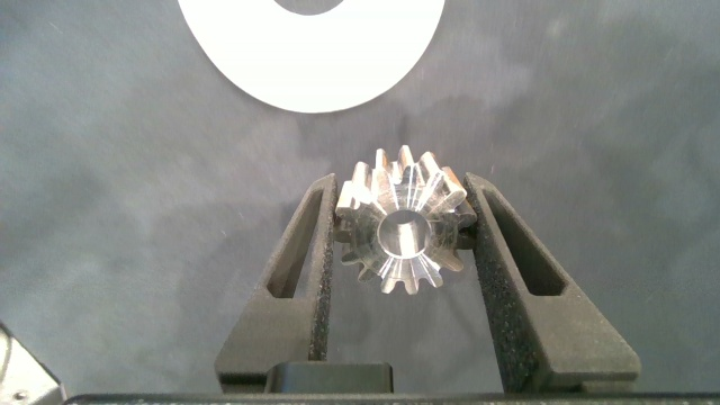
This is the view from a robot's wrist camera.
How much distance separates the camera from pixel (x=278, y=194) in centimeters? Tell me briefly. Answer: In this image, the depth of pixel (x=278, y=194) is roughly 21.6 centimetres.
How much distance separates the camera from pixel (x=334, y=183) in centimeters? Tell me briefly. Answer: In this image, the depth of pixel (x=334, y=183) is roughly 11.5 centimetres.
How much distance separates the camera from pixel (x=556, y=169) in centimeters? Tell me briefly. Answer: In this image, the depth of pixel (x=556, y=169) is roughly 20.7 centimetres.
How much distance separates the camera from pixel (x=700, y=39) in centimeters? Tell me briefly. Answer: In this image, the depth of pixel (x=700, y=39) is roughly 19.2 centimetres.
